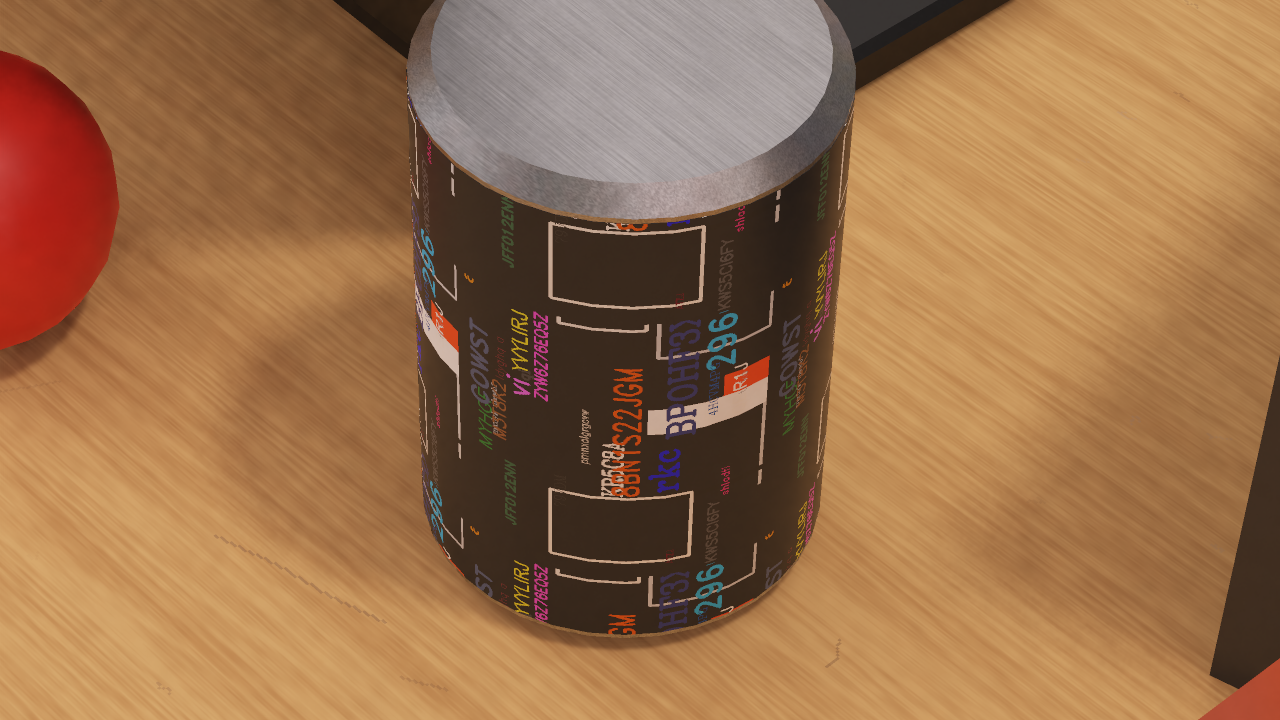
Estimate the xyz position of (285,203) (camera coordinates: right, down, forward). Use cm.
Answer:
(-7.2, -3.2, 68.6)

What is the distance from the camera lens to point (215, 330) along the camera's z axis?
0.660 m

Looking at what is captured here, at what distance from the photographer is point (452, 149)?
0.539 m

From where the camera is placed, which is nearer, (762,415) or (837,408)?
(762,415)

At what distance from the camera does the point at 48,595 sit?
2.007ft

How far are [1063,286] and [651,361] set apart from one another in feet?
0.484

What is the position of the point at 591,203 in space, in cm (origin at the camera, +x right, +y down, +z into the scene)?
(-0.8, -2.5, 53.0)

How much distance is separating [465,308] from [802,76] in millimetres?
68

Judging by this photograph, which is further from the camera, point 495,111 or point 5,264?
point 5,264

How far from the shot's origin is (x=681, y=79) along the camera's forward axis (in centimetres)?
54.7

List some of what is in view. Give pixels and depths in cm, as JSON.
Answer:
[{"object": "can", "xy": [626, 297], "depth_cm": 54.2}]

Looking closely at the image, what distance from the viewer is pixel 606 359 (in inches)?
21.73

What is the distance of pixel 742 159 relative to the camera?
0.534m

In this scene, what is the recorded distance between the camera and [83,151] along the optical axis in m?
0.632

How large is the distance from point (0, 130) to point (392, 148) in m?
0.102

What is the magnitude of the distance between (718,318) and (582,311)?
23mm

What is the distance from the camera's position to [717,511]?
1.915ft

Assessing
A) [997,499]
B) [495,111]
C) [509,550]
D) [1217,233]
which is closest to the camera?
[495,111]
